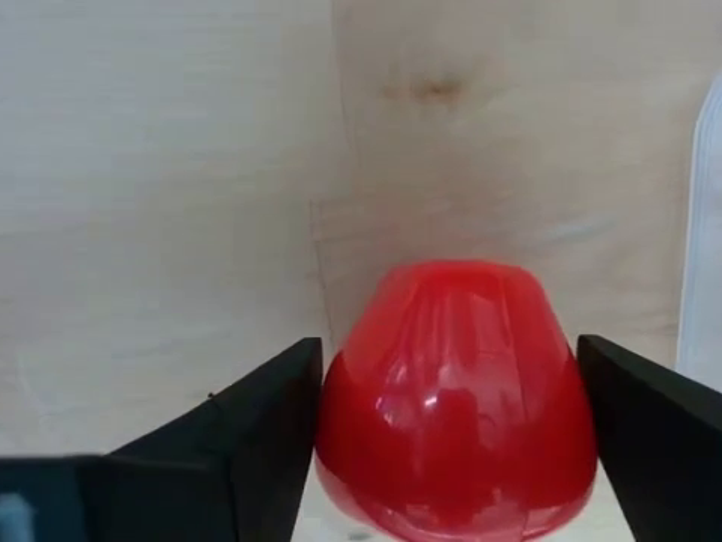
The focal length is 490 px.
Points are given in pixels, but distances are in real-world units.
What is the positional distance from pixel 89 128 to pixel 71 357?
0.187 ft

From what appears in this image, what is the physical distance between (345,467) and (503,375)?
31mm

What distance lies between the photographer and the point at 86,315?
0.123 metres

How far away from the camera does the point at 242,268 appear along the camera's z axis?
0.119 meters

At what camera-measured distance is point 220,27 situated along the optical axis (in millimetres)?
101

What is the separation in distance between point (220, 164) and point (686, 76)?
0.108m

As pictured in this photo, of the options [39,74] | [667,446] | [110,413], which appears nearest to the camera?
[667,446]

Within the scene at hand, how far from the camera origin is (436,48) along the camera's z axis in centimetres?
10.3

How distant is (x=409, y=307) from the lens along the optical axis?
8.3cm

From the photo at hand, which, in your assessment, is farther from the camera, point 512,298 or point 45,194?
point 45,194

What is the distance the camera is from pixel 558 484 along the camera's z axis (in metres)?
0.076

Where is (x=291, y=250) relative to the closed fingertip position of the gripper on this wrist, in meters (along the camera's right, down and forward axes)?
(-0.036, -0.024, 0.010)

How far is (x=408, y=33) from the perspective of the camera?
10.2 centimetres

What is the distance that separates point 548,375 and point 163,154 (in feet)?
0.299

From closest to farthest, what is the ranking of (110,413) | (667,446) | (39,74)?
(667,446) < (39,74) < (110,413)

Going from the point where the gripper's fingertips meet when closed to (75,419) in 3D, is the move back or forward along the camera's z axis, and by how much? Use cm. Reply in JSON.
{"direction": "forward", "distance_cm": 2.6}

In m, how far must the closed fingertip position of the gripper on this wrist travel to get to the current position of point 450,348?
0.030

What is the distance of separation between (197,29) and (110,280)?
60 mm

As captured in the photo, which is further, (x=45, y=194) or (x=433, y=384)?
(x=45, y=194)

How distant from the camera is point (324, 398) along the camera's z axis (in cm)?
9.2

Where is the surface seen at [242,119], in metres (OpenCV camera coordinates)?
(-0.025, -0.033, 0.108)

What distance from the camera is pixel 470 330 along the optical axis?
0.080m

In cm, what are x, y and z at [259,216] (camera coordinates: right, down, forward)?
(-2.3, -1.3, 11.5)

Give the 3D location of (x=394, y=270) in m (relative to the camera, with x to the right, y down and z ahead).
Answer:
(0.009, 0.000, 0.121)

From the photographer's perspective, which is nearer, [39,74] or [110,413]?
[39,74]

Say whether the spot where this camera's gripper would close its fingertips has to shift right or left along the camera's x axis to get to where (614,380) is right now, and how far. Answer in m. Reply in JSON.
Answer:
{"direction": "right", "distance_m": 0.026}

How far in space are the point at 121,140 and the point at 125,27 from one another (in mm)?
22
